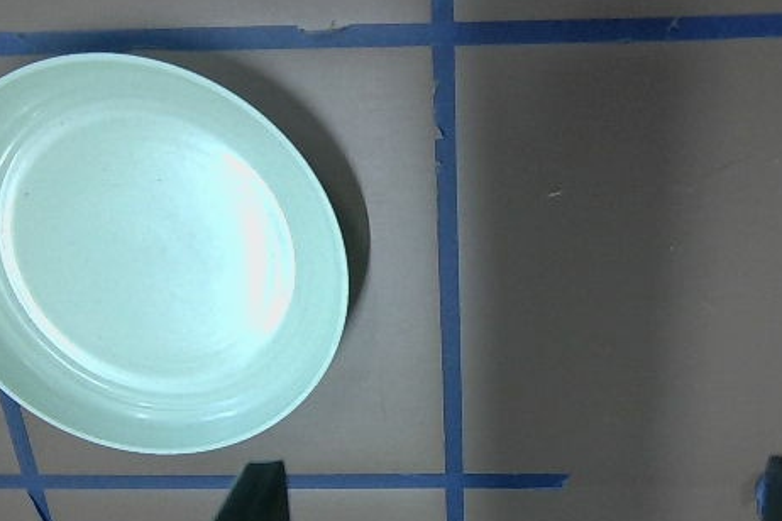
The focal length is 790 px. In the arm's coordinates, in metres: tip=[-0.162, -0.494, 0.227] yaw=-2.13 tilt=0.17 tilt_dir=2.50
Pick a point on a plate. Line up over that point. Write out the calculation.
Plate: pixel (136, 247)
Where the gripper would land: (507, 193)
Gap right in the picture ≈ -0.178 m
Gap up in the picture ≈ -0.022 m
Picture right, in the arm's axes = (cos(yaw), sin(yaw)) = (cos(-2.13), sin(-2.13)) = (-0.531, -0.848)
Picture up, in the arm's axes = (-sin(yaw), cos(yaw)) = (0.848, -0.531)
Move = gap right × picture right + gap up × picture up = -0.178 × (-0.531, -0.848) + (-0.022) × (0.848, -0.531) = (0.076, 0.163) m
Goal = tip + move = (-0.162, -0.494) + (0.076, 0.163) = (-0.086, -0.331) m
Length of the move = √(0.076² + 0.163²) = 0.180 m
Lined up to begin with (within 0.02 m)? 0.180 ≥ 0.02, so no
